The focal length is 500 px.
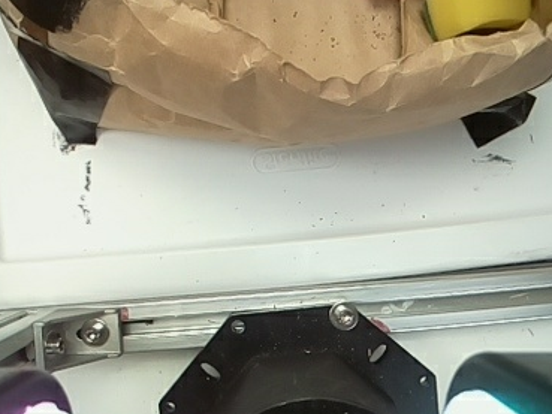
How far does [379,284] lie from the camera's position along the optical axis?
286 mm

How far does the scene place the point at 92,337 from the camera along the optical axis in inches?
10.85

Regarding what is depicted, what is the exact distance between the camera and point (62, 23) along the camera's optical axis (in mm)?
169

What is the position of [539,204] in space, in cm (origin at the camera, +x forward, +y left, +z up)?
(29.2, -15.4, 0.2)

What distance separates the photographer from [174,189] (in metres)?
0.284

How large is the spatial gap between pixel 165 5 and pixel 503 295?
241 millimetres

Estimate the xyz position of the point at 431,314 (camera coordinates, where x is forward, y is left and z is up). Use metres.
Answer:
(0.285, -0.089, -0.062)

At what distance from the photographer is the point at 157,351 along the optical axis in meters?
0.282

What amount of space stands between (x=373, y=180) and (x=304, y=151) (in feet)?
0.141

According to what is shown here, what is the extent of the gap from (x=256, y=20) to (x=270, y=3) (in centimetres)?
1.3

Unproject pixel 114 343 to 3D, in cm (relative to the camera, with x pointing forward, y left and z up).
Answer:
(27.5, 9.2, -7.8)

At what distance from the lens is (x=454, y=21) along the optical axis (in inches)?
10.34

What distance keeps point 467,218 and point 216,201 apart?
0.478 feet

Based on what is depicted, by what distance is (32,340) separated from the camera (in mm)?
263

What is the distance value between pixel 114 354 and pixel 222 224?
98mm

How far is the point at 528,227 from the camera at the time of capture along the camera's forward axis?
0.290 metres

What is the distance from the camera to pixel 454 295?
0.941 feet

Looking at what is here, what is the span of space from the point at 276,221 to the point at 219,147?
2.14 inches
